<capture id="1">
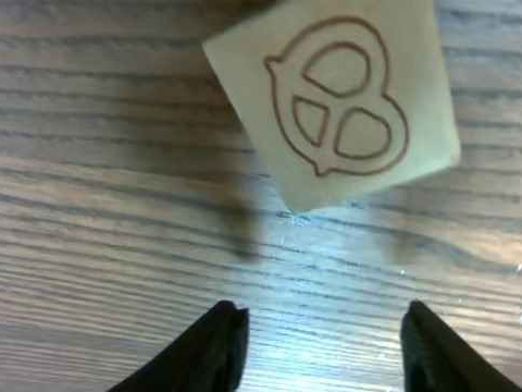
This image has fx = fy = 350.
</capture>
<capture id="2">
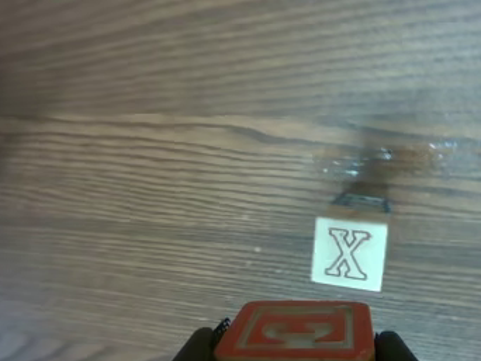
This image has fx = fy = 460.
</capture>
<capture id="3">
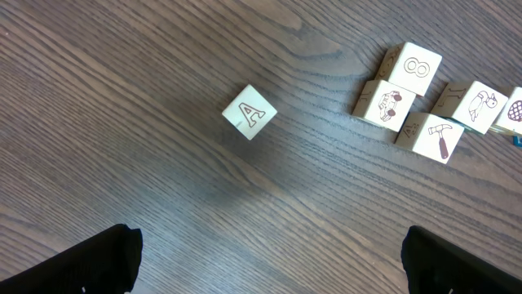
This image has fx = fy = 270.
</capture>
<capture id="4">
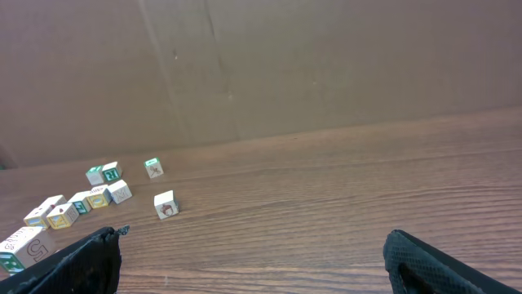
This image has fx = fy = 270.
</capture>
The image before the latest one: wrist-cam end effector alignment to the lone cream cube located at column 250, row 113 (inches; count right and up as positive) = -0.3, 0.4
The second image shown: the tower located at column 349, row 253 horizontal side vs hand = right
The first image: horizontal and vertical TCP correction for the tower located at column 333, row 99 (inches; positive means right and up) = 0.2, 2.5
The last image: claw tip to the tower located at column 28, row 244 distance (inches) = 16.0
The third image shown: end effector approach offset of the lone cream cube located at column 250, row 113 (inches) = 4.5
